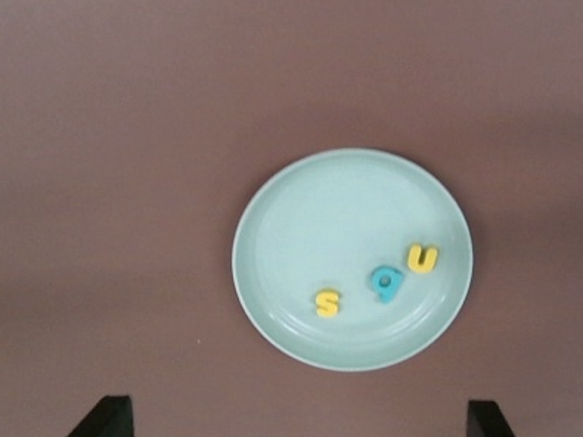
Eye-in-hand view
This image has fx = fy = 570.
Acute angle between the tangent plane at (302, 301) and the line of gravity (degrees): 86°
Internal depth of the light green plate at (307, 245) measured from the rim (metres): 0.020 meters
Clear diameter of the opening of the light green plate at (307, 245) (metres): 0.188 meters
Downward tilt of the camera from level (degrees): 70°
